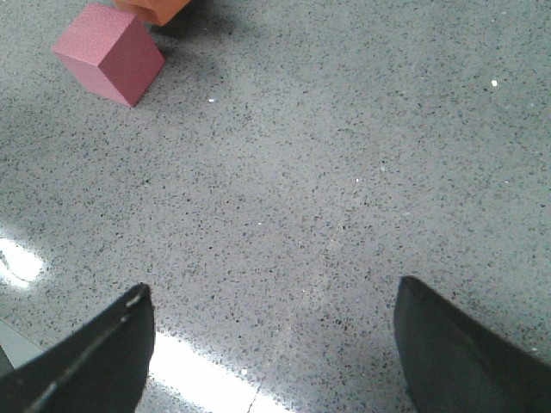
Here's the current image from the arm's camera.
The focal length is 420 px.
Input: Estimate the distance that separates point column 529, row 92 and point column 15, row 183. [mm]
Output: 444 mm
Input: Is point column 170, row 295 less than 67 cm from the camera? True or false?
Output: true
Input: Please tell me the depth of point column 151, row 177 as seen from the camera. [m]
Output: 0.366 m
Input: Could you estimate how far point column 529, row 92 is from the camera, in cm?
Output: 32.5 cm
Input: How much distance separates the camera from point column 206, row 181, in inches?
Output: 13.9 in
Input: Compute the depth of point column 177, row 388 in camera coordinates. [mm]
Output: 289 mm
